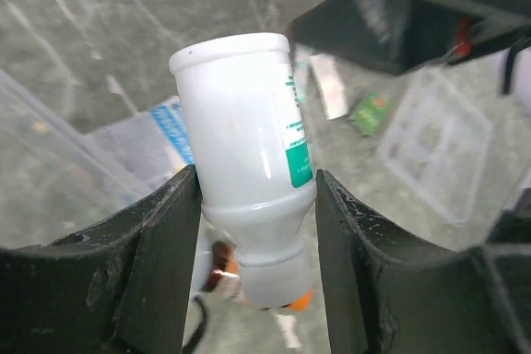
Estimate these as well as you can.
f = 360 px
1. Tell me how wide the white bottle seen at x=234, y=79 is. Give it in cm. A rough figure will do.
4
